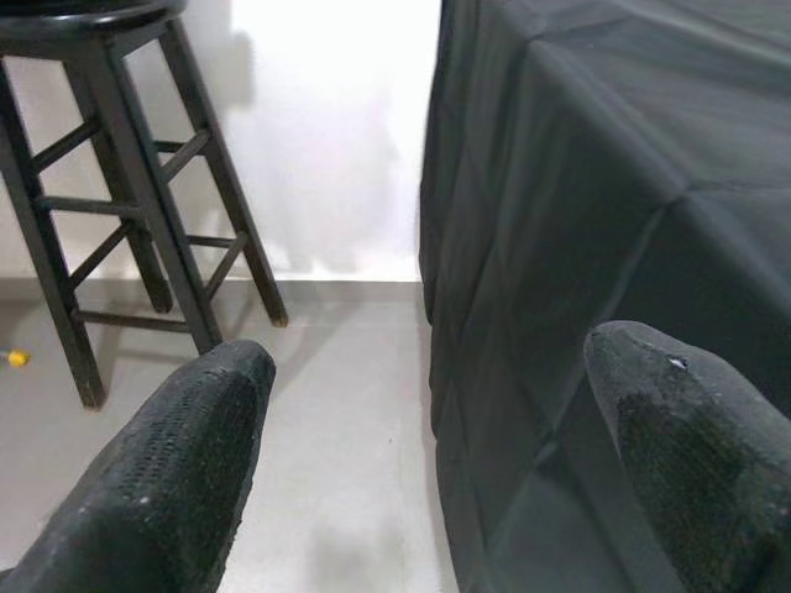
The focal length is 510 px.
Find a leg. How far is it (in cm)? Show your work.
Location: (22, 184)
Edges: (27, 243), (56, 234)
Apparent span = √((56 - 27)² + (243 - 234)²) = 30 px
True span ≈ 4.4 cm
Distance from the camera = focal length × true span / apparent span = 510 × 4.4 / 30 = 74.8 cm
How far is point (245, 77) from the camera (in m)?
0.802
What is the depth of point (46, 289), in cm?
77.4
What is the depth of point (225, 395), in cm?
7.7
